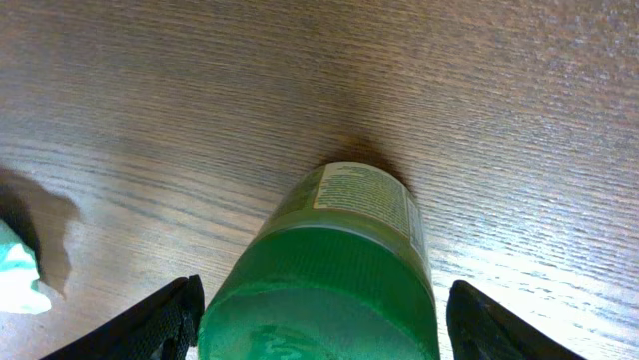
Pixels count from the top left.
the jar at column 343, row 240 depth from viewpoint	8 centimetres
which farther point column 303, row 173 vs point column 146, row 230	Point column 146, row 230
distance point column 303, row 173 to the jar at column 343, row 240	7 centimetres
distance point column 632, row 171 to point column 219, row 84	17 centimetres
